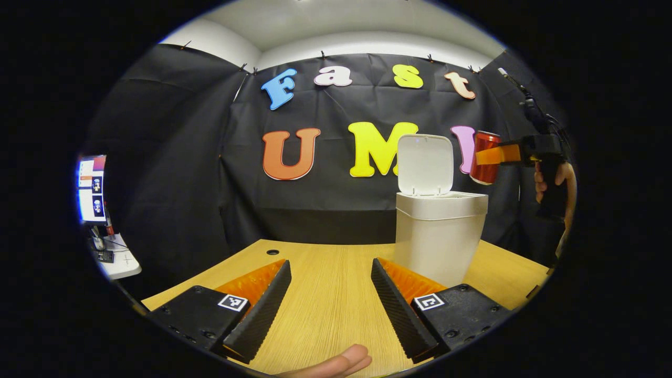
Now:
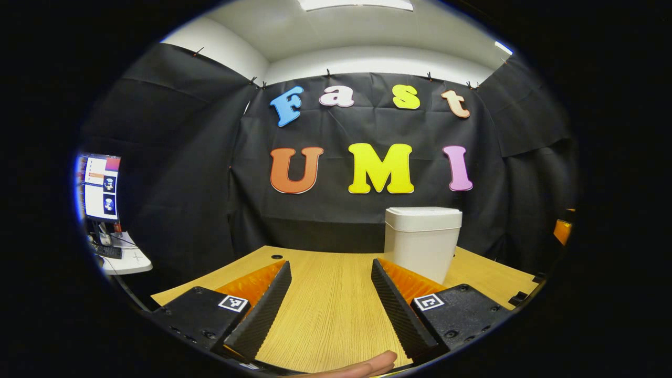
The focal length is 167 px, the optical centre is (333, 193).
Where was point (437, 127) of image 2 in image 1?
[443, 107]
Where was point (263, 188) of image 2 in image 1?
[256, 176]
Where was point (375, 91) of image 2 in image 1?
[374, 71]
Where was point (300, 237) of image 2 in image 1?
[298, 228]
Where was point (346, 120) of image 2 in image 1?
[344, 99]
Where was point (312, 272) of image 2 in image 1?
[312, 268]
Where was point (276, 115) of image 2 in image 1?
[268, 98]
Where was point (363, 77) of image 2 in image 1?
[361, 57]
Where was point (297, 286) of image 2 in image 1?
[298, 284]
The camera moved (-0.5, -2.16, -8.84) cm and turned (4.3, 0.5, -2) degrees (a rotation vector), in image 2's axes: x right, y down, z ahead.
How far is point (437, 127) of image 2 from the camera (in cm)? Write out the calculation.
In image 1: (443, 107)
Lens distortion: too large to triangulate
Depth: about 81.7 cm
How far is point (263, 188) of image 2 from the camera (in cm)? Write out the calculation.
In image 1: (256, 176)
Lens distortion: too large to triangulate
Depth: about 84.4 cm
